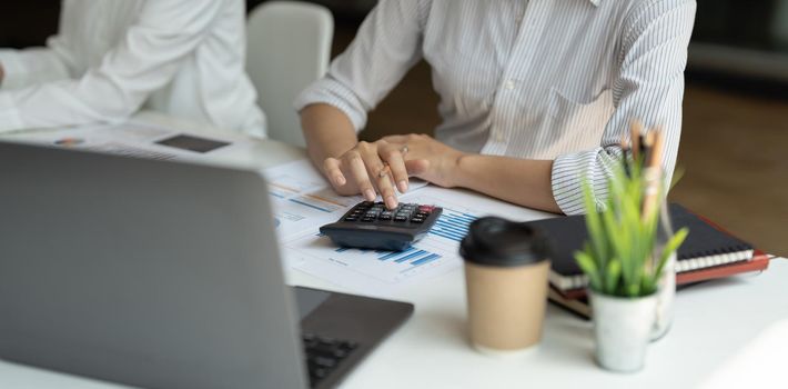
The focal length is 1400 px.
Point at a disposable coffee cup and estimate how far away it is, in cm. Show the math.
Pixel: (505, 285)
Edge pixels: (503, 219), (507, 355)
Apparent size = √((507 − 503)² + (355 − 219)²) = 136 px
Actual size ≈ 12.2 cm
Depth = focal length × actual size ÷ apparent size = 1400 × 12.2 ÷ 136 = 125.6 cm
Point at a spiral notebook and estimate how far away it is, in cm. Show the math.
Pixel: (689, 263)
Edge pixels: (554, 250), (760, 252)
Apparent size = √((760 − 554)² + (252 − 250)²) = 206 px
Actual size ≈ 20.9 cm
Depth = focal length × actual size ÷ apparent size = 1400 × 20.9 ÷ 206 = 142.0 cm
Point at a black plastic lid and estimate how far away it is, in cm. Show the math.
Pixel: (503, 243)
Edge pixels: (463, 240), (548, 247)
Apparent size = √((548 − 463)² + (247 − 240)²) = 85 px
Actual size ≈ 7.7 cm
Depth = focal length × actual size ÷ apparent size = 1400 × 7.7 ÷ 85 = 126.8 cm
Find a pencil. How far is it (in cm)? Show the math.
Pixel: (653, 171)
Edge pixels: (647, 217), (656, 129)
Apparent size = √((656 − 647)² + (217 − 129)²) = 88 px
Actual size ≈ 7.7 cm
Depth = focal length × actual size ÷ apparent size = 1400 × 7.7 ÷ 88 = 122.5 cm
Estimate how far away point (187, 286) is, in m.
1.18
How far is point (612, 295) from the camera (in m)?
1.23
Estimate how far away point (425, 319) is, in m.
1.38
